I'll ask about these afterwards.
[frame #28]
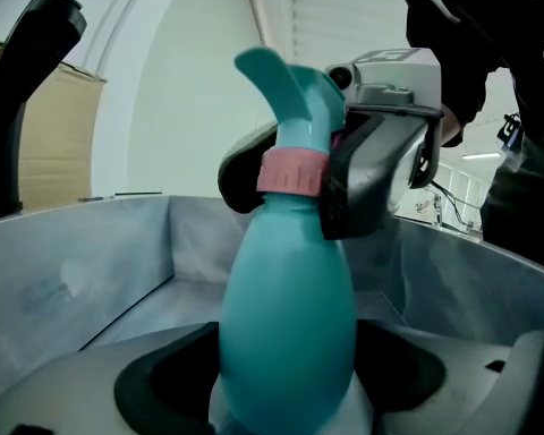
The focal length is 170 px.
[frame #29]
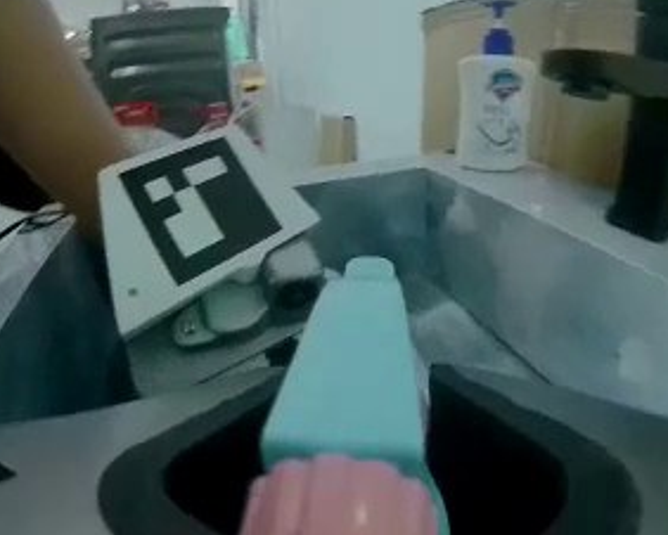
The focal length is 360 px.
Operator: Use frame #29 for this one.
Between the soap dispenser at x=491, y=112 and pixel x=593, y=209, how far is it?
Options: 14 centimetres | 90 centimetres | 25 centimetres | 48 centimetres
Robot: 14 centimetres
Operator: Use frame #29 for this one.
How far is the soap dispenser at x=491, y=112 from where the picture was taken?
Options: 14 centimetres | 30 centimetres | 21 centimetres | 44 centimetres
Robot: 30 centimetres
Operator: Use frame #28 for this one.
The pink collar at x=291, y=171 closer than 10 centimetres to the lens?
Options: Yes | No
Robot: Yes
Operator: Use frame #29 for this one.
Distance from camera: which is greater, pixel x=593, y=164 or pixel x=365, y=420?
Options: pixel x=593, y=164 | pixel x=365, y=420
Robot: pixel x=593, y=164
